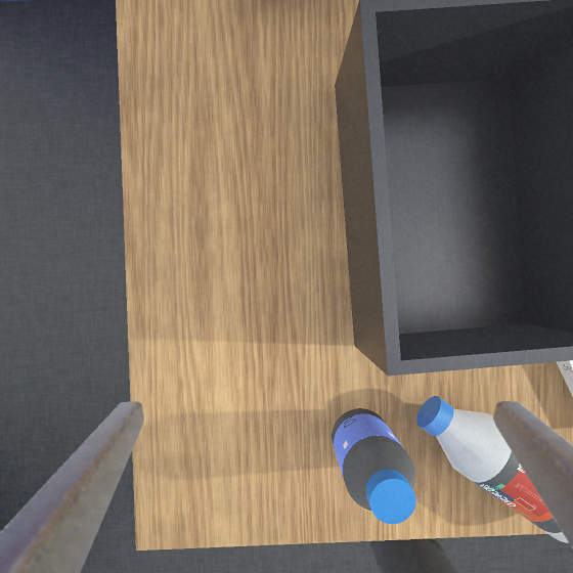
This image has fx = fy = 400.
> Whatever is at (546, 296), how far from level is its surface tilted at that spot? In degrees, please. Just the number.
90
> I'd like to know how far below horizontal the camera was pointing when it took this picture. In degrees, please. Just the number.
88
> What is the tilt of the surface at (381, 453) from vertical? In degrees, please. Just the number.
32
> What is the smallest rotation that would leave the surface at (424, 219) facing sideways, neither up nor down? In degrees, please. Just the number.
90
